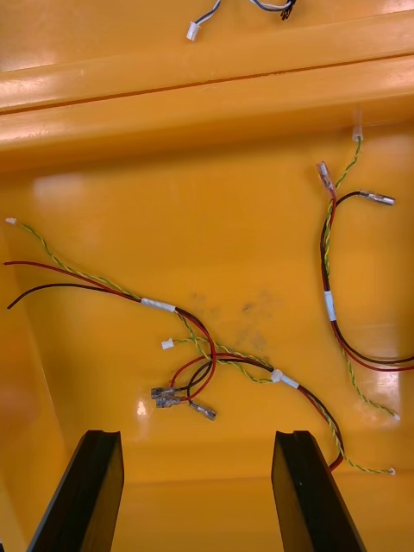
Work out whether the surface at [163, 123] or the surface at [34, 252] is the more distant one.
Options: the surface at [163, 123] | the surface at [34, 252]
the surface at [34, 252]
what is distance of the surface at [197, 498] to the camera
Options: 273 mm | 118 mm | 180 mm
273 mm
What is the true 3D distance from the surface at [197, 498] to the surface at [259, 410]?
Options: 90 mm | 264 mm | 452 mm | 155 mm
90 mm
What's the camera depth reading for the surface at [113, 89]?
Options: 93 mm | 145 mm
145 mm
Let me know the depth of the surface at [356, 351].
Options: 418 mm | 244 mm
244 mm
Is the surface at [216, 90] less than 64 mm from the camera?
Options: No | Yes
No
